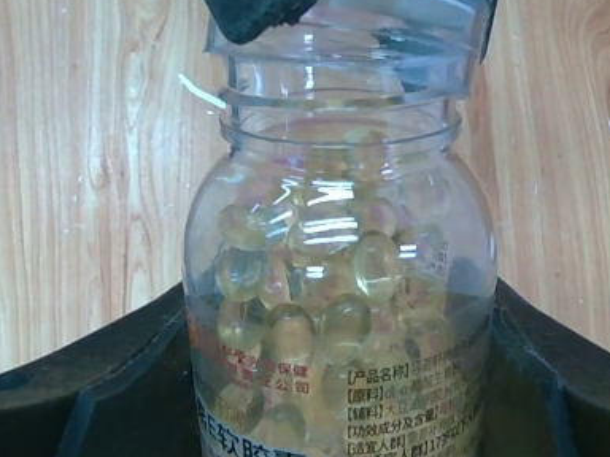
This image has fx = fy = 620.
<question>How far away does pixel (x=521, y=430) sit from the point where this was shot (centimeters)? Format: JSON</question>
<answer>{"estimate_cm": 8.1}</answer>
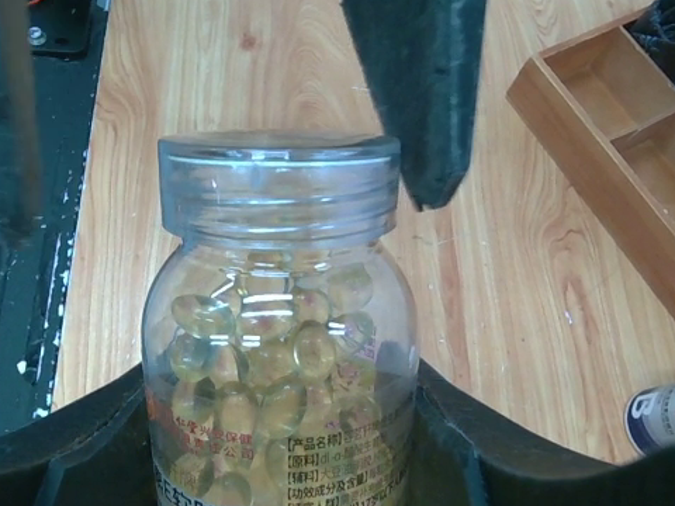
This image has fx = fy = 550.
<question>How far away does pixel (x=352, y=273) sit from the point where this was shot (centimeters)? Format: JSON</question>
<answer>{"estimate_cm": 8.5}</answer>
